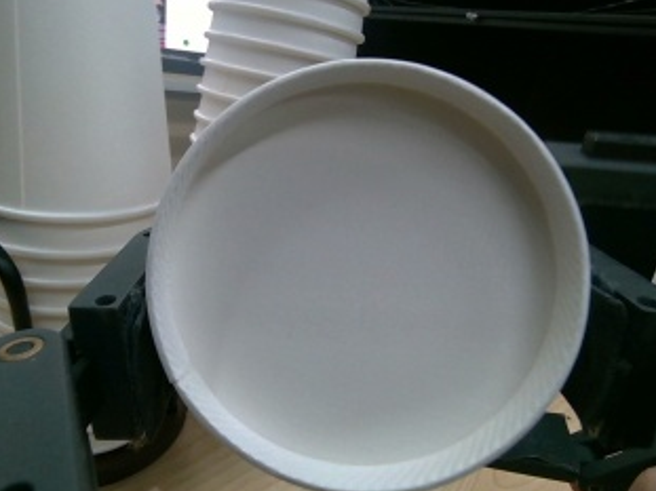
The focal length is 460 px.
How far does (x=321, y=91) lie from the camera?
0.076 meters

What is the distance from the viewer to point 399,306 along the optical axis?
8.0 cm

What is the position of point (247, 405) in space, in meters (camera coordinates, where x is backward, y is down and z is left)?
(-0.077, 0.027, 0.014)

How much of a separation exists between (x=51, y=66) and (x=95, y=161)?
0.036 meters

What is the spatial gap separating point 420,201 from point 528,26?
1114 mm

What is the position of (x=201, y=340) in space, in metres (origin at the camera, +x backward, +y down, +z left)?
(-0.077, 0.016, 0.022)

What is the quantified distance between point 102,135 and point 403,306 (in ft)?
0.473

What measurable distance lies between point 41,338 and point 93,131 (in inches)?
4.88

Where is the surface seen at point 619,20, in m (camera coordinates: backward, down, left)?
(-0.910, -0.437, -0.562)

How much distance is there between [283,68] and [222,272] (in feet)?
0.569

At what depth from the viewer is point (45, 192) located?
0.166 metres

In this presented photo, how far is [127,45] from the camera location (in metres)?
0.171

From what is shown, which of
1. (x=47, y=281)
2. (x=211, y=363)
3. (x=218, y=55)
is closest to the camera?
(x=211, y=363)

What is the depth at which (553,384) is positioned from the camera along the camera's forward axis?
7.3 cm

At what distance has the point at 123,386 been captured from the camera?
0.072 m

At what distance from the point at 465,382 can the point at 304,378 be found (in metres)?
0.027

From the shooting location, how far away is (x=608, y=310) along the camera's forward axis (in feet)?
0.259

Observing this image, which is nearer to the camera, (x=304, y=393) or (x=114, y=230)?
(x=304, y=393)

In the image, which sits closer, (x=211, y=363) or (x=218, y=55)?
(x=211, y=363)

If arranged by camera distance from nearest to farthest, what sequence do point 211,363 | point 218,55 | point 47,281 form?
1. point 211,363
2. point 47,281
3. point 218,55

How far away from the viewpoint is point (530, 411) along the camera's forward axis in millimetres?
73

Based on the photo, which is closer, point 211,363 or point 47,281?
point 211,363

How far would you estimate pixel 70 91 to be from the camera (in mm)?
160
